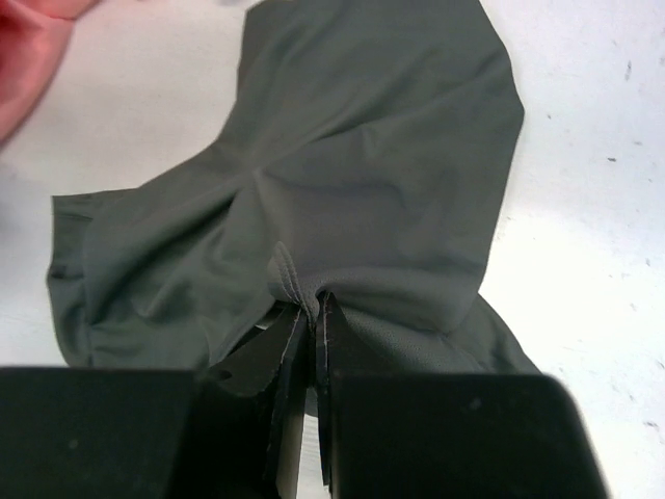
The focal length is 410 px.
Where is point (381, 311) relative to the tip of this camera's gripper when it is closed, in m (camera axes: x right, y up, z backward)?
(0.034, -0.015, -0.081)

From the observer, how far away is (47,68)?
1.112 ft

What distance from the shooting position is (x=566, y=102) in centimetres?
29.1

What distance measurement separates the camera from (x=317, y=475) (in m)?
0.27

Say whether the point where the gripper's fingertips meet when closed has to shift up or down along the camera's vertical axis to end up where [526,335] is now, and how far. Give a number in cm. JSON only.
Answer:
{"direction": "down", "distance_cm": 3.6}

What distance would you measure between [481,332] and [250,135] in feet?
0.68

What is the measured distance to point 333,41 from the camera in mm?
283

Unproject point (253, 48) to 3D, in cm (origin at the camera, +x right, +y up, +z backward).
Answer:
(-6.1, 15.9, -31.0)

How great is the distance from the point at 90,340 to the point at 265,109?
0.664 ft

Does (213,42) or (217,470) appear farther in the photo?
(213,42)

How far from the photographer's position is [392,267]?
242mm

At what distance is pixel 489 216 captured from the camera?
268 millimetres

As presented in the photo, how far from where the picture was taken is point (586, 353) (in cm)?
26.2

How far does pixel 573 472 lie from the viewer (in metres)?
0.03

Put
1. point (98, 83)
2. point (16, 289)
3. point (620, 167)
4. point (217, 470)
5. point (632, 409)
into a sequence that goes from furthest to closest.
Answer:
point (98, 83)
point (16, 289)
point (620, 167)
point (632, 409)
point (217, 470)

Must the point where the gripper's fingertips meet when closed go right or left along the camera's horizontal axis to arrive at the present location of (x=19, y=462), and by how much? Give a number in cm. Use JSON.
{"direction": "left", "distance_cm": 1.7}

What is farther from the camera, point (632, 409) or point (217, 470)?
point (632, 409)

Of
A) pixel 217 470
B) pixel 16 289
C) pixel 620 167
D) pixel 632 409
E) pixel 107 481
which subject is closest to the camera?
pixel 107 481

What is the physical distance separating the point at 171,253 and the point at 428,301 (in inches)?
6.75

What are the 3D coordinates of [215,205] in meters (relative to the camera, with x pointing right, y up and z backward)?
(-0.076, 0.033, -0.264)

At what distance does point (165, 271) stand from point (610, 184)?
0.31 metres

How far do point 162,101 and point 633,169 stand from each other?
357mm

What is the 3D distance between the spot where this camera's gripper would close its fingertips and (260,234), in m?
0.11

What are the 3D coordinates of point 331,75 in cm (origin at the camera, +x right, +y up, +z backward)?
(-0.1, 12.3, -27.7)

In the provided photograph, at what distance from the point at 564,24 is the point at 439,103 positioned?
0.424 ft

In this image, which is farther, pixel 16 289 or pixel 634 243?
pixel 16 289

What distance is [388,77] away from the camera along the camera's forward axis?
0.27 meters
